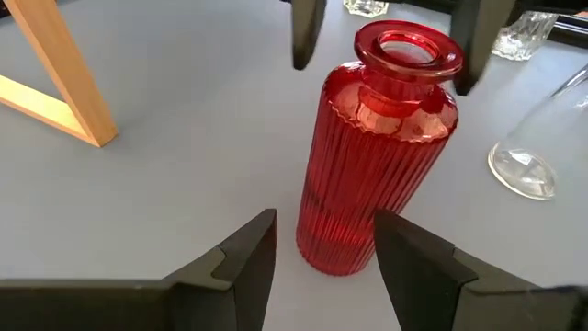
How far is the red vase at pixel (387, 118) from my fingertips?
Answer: That's about 4.2 cm.
